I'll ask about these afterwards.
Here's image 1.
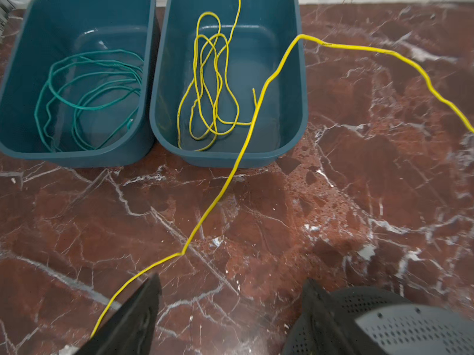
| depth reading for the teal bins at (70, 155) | 19.8 centimetres |
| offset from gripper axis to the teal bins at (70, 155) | left: 15.7 centimetres, then up: 1.7 centimetres |
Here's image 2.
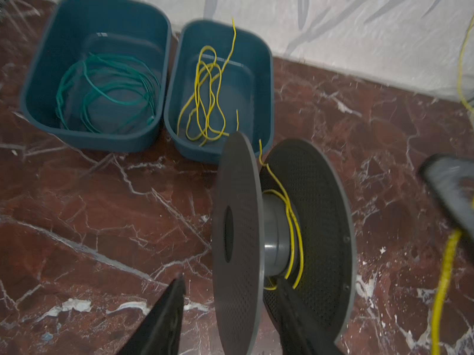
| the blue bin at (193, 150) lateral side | left |
